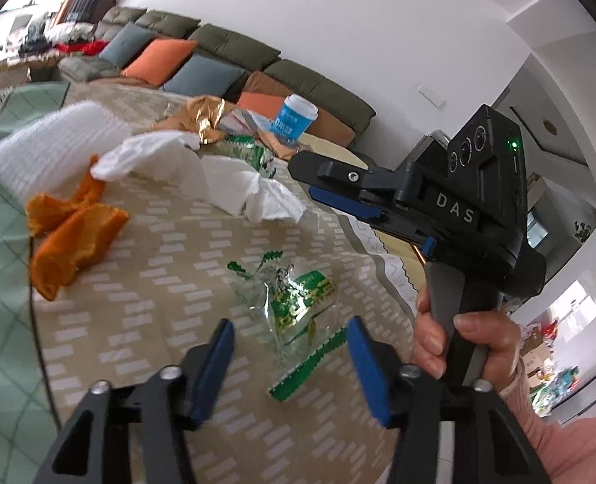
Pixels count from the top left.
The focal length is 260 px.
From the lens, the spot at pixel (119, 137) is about 15 cm away.
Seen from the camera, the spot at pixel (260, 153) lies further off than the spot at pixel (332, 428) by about 13 cm.
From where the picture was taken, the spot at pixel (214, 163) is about 19 cm away.
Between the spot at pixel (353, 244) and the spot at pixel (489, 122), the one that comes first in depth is the spot at pixel (489, 122).
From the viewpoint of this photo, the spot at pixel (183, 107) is 24 cm away.
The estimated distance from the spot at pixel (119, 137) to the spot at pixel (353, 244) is 24 cm.
